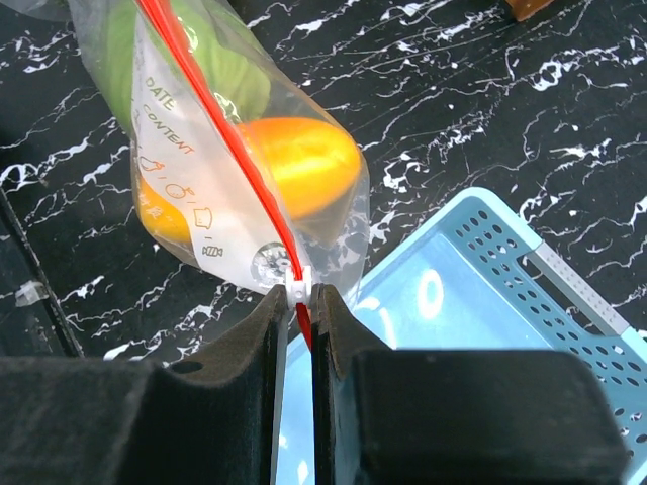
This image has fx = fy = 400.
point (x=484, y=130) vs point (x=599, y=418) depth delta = 360 millimetres
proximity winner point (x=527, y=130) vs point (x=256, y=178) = point (x=256, y=178)
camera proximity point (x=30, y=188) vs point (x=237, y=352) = point (x=237, y=352)
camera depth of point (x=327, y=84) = 400 millimetres
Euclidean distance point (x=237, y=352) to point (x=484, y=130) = 381 millimetres
